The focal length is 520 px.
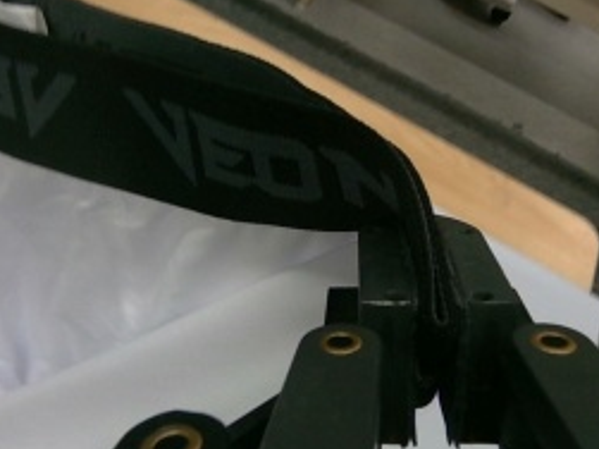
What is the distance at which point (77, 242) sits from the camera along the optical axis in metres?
0.347

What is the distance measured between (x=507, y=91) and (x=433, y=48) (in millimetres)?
261

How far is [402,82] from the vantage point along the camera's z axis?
56.61 inches

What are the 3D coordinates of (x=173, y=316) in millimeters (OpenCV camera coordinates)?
(-75, 56, 328)

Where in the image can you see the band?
(161,127)

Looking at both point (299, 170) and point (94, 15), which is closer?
point (299, 170)

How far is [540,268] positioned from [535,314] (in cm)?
4.3

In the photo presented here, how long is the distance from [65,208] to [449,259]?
12.85 inches

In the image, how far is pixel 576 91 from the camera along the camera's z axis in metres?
1.551

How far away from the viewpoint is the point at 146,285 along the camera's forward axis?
0.338 metres

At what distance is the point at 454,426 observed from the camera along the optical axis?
78 millimetres

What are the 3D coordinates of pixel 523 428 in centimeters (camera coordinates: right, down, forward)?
(3.0, 2.7, 6.6)

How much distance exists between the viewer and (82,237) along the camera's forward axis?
350 millimetres

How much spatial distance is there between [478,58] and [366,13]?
377mm

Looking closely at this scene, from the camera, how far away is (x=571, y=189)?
130.8 cm

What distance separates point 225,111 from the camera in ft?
0.472

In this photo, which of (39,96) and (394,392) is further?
(39,96)

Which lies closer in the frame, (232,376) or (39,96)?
(39,96)
